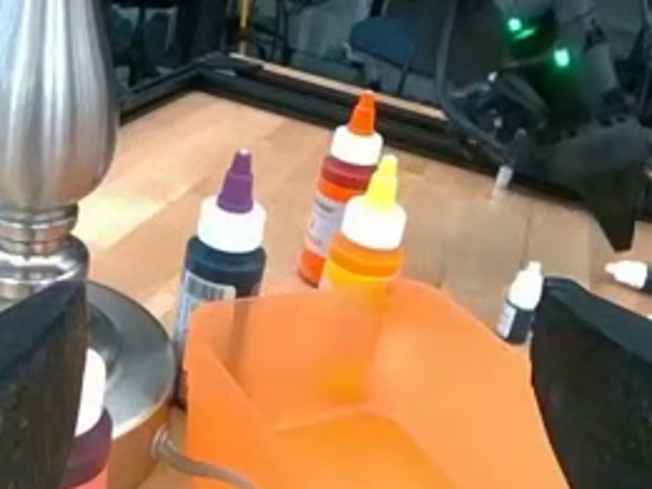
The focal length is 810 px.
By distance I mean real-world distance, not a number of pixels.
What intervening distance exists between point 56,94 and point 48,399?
7.83 inches

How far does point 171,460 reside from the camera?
1.089 ft

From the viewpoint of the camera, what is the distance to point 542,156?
0.529m

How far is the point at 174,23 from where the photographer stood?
7.766 ft

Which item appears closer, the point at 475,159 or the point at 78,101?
the point at 78,101

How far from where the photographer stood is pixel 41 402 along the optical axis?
8.7 centimetres

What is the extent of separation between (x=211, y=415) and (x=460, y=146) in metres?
0.524

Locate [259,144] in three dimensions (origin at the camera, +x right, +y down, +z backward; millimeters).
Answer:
(-60, -89, -711)

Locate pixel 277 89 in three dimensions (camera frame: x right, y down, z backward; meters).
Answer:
(-0.051, -0.159, -0.822)

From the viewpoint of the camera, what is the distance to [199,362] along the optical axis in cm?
31.3

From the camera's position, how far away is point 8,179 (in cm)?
27.3

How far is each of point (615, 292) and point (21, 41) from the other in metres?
0.465

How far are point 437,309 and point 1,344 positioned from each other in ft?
0.994

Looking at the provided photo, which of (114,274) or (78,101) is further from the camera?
(114,274)

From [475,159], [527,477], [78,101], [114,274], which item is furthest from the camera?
[475,159]

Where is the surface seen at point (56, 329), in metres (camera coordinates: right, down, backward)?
(-0.031, 0.010, -0.090)

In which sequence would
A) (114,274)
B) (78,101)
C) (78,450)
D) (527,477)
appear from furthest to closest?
(114,274)
(527,477)
(78,101)
(78,450)

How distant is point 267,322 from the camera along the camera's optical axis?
345mm

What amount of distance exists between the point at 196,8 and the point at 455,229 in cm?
167.7

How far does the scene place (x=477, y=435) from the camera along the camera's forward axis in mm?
375

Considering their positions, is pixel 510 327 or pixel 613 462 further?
pixel 510 327

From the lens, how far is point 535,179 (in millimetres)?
760

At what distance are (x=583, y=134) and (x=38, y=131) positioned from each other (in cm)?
34.5
